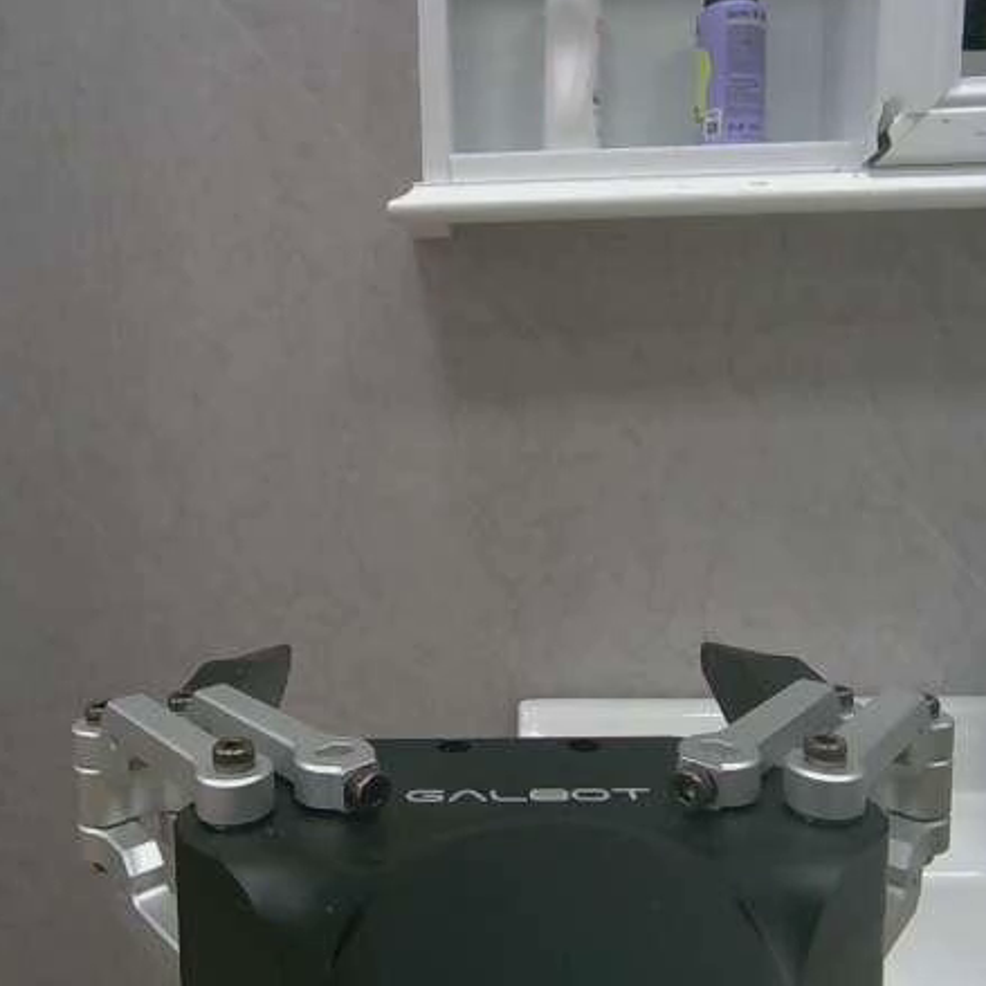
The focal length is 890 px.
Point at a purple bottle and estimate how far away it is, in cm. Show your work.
Location: (731, 86)
Edge pixels: (699, 49), (764, 49)
Apparent size = 764 − 699 = 65 px
Real size ≈ 4.1 cm
Depth = focal length × real size ÷ apparent size = 890 × 4.1 ÷ 65 = 56.1 cm
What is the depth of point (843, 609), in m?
0.689
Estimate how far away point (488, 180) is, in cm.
56.2
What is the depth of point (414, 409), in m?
0.687
